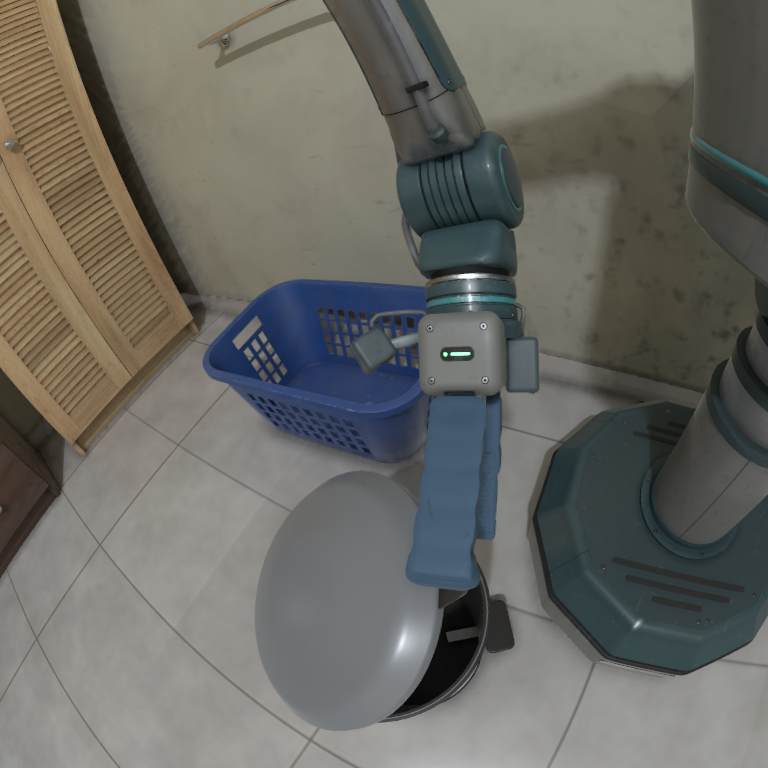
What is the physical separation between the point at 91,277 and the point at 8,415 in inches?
29.35

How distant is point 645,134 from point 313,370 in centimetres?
104.9

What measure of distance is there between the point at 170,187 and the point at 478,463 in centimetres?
148.7

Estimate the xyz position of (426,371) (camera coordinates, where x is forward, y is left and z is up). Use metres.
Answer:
(0.219, -0.024, 0.007)

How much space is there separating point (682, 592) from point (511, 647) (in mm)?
295

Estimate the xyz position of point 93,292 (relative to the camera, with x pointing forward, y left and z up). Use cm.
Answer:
(105.3, 97.5, 30.7)

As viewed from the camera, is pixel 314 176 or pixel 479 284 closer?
pixel 479 284

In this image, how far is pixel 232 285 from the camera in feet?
4.69

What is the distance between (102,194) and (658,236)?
1.55 meters

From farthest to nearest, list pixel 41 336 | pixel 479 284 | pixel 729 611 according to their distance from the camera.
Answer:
pixel 41 336 > pixel 729 611 > pixel 479 284

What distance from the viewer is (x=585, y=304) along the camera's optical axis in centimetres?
79.0

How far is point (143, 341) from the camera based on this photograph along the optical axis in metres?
1.28

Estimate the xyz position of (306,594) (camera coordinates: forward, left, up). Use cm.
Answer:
(29.0, 6.4, -17.3)

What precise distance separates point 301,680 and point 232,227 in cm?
127.8

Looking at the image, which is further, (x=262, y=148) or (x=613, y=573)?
(x=262, y=148)

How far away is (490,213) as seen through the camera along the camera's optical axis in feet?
0.77

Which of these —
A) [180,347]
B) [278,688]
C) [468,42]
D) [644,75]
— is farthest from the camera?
[180,347]

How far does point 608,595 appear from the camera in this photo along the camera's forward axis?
0.44 metres

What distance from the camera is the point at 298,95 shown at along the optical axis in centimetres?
73.0

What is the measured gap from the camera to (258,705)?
558 mm

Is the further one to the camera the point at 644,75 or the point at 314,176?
the point at 314,176

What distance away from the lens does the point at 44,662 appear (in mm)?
603

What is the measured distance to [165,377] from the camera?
4.452 feet
